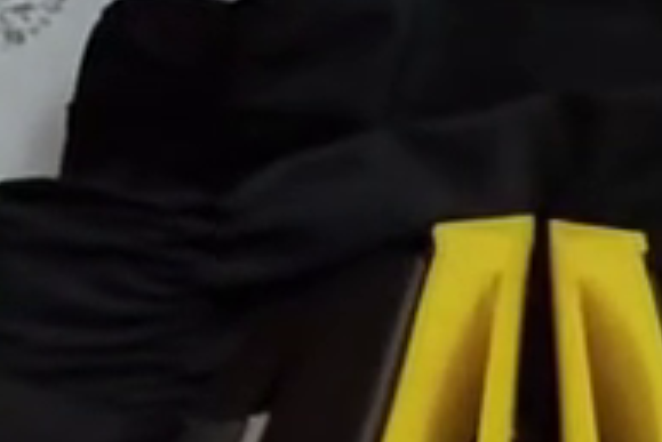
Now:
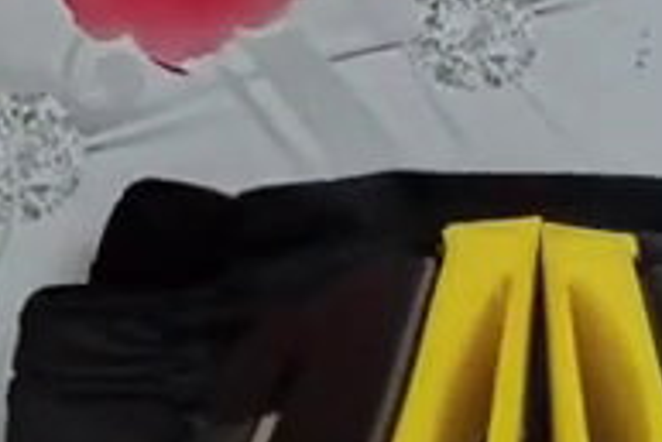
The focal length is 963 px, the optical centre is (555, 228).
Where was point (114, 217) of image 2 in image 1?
[99, 35]
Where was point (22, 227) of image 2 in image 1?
[4, 56]
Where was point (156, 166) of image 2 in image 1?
out of view
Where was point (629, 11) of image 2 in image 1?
out of view
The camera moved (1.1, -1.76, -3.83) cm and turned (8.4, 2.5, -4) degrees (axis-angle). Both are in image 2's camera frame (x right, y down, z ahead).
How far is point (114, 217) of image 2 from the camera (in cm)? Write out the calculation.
Same point in image 1: (99, 35)
Lens distortion: too large to triangulate
Depth by eye ≈ 22.1 cm
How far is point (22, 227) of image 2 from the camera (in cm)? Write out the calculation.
Same point in image 1: (4, 56)
Lens distortion: too large to triangulate
Depth by eye ≈ 21.7 cm
